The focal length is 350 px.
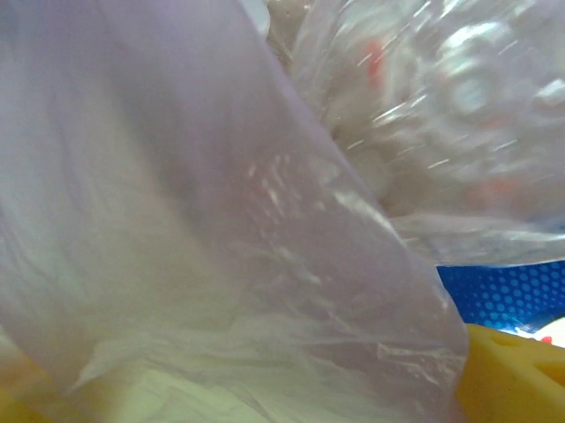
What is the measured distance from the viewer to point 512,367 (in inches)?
2.68

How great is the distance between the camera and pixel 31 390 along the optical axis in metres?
0.060

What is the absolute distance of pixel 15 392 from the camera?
0.196 ft

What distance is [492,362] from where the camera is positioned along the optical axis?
0.073 meters

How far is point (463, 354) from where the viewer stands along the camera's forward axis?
8.4cm

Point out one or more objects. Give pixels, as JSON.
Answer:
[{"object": "pink liner", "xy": [177, 220]}]

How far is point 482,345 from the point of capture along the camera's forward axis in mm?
78

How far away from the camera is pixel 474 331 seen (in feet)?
0.276

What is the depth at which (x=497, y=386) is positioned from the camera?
0.235 ft
